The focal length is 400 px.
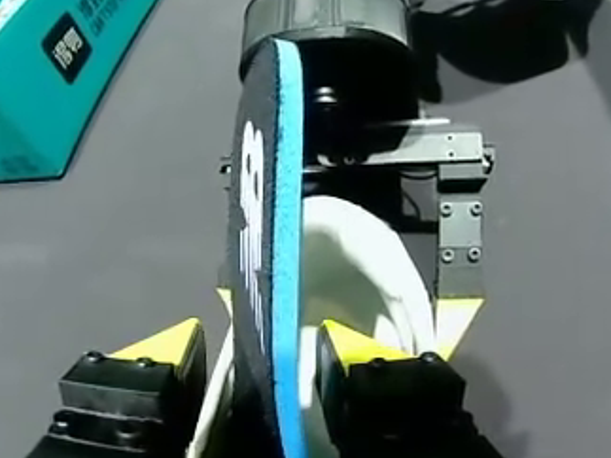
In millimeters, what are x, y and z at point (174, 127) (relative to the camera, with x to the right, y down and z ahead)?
(-111, -85, 320)

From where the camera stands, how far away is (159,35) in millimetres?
401

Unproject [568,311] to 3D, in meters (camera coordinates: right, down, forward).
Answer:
(0.154, 0.053, 0.195)

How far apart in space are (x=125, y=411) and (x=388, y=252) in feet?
0.271

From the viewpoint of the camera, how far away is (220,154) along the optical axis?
0.296 m

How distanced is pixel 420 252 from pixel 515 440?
126mm

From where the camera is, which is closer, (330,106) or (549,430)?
(330,106)

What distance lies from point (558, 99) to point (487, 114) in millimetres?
69

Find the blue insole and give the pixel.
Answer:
(279, 296)

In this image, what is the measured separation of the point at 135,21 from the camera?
0.407 meters

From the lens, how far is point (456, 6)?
330 millimetres

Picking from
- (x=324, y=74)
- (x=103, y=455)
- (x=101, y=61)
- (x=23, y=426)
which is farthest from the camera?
(x=101, y=61)

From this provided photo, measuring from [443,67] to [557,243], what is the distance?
0.169 metres

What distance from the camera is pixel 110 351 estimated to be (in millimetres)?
237

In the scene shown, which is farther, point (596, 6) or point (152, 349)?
point (596, 6)

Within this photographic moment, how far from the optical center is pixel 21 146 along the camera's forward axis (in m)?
0.282

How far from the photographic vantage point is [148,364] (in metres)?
0.090

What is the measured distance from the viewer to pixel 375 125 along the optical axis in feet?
0.559
